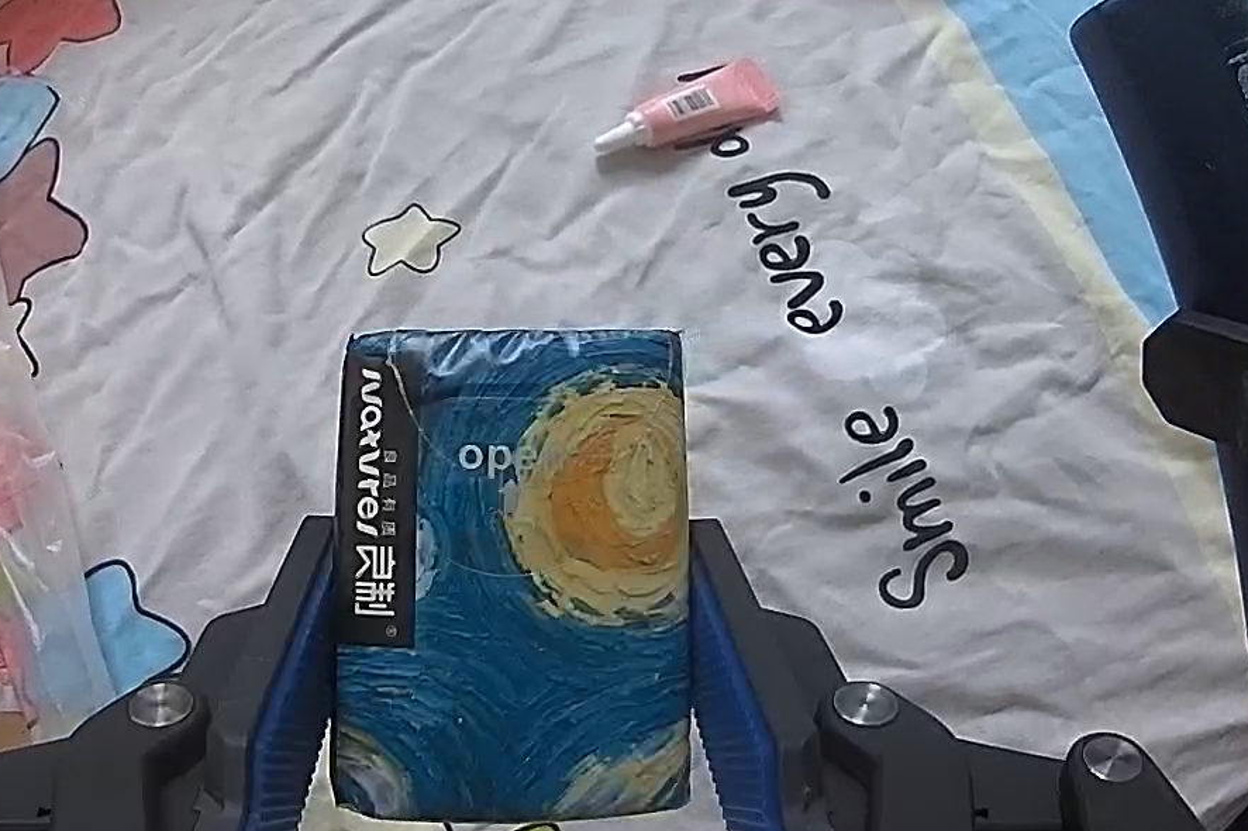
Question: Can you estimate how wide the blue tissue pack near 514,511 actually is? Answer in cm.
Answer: 4.3 cm or so.

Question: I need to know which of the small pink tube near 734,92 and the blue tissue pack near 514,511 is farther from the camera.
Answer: The small pink tube is deeper.

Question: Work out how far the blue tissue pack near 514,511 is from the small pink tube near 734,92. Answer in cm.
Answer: That's roughly 24.8 cm.

